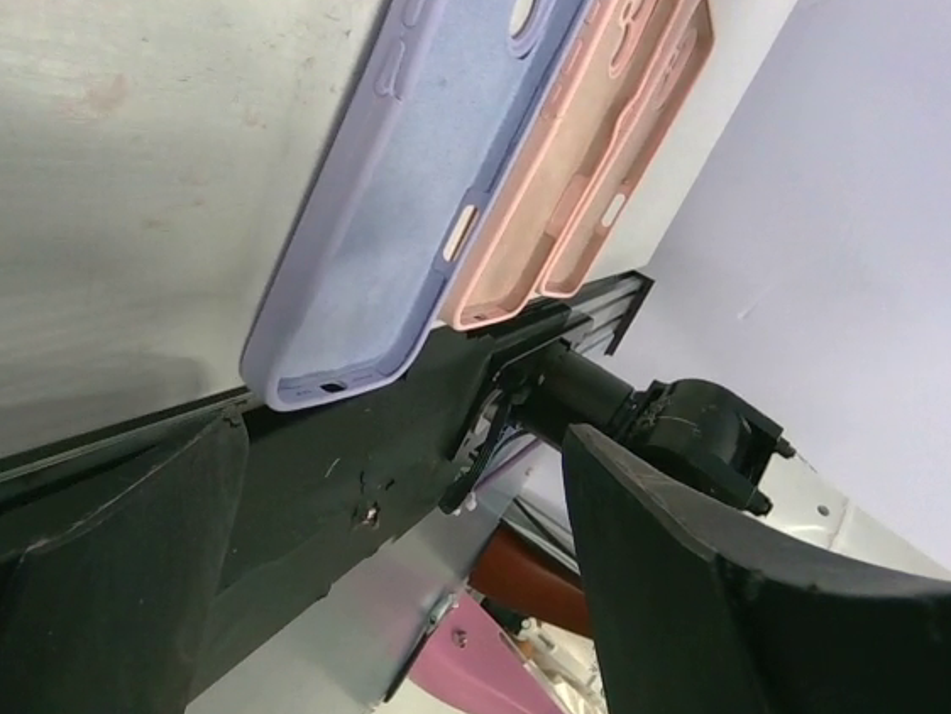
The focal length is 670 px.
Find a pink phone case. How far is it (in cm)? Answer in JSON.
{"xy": [642, 148], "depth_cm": 35.4}
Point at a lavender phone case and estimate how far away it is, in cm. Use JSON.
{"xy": [444, 105], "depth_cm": 17.3}
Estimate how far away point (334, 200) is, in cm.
15.3
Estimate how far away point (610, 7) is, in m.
0.21
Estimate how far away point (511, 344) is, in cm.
37.4
